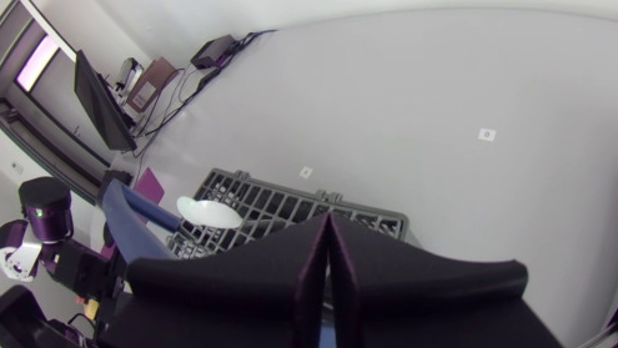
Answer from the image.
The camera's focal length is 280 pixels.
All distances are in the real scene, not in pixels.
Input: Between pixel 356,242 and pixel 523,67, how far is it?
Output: Just about 34.8 centimetres.
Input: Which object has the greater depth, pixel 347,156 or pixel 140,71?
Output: Pixel 140,71 is more distant.
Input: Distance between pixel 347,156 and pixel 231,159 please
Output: Best guess: 25.1 centimetres.
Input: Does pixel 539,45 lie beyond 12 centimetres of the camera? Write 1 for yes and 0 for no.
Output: 1
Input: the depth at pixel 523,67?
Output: I'd say 26.0 centimetres.
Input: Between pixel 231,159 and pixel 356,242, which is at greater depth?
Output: pixel 231,159
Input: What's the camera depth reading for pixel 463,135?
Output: 27.4 centimetres from the camera.
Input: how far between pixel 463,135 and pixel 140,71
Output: Somewhere around 145.3 centimetres.
